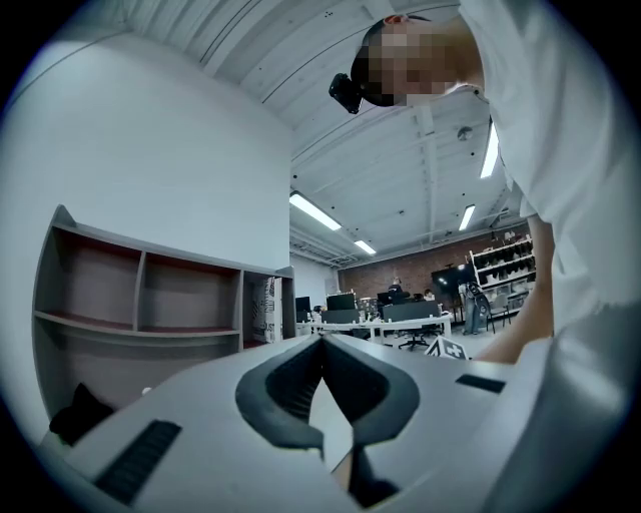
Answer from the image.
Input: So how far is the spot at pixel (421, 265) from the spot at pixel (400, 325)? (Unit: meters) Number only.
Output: 3.112
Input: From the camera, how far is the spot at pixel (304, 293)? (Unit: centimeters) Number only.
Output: 476.1
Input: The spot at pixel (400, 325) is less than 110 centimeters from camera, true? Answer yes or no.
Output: No.
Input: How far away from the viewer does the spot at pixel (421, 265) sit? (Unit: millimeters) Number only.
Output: 4291
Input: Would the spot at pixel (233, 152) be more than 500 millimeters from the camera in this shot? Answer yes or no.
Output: Yes.
